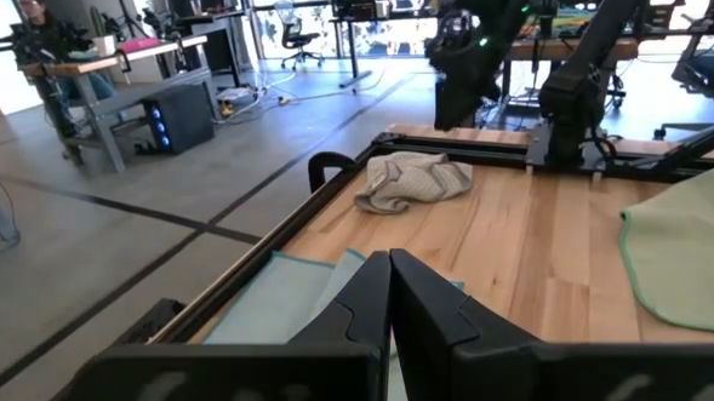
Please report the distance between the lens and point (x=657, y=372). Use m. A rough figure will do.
approx. 0.04 m
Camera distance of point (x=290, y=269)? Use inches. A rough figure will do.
approx. 21 in
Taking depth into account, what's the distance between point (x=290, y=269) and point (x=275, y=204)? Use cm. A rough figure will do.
approx. 190 cm
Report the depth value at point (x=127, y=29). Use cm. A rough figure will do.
approx. 333 cm
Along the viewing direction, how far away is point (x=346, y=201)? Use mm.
approx. 693 mm
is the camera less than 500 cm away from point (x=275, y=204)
yep
